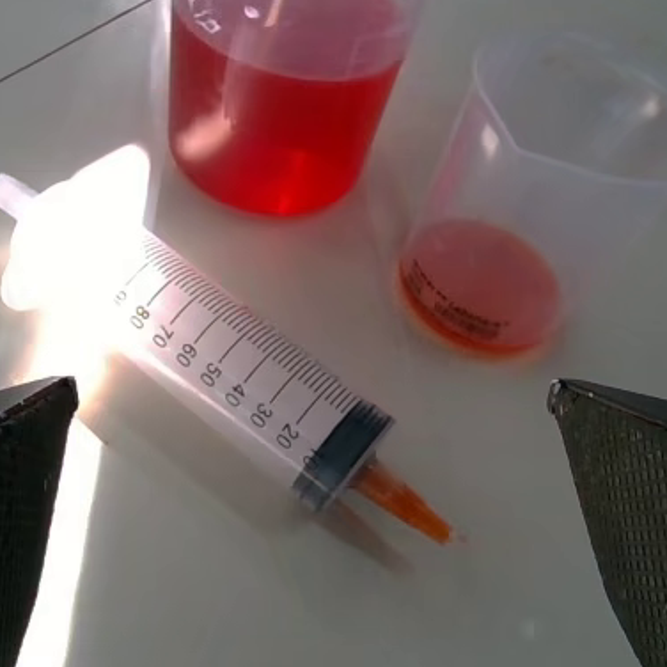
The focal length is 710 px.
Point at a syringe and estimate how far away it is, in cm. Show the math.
Position in the image: (291, 415)
Edge pixels: (98, 269), (450, 538)
Size in pixels = sqrt((450 - 98)^2 + (538 - 269)^2) = 443 px
Actual size ≈ 14.0 cm
Distance from the camera = focal length * actual size / size in pixels = 710 * 14.0 / 443 = 22.4 cm
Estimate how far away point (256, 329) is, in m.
0.225
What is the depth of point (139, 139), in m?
0.315
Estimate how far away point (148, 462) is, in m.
0.225
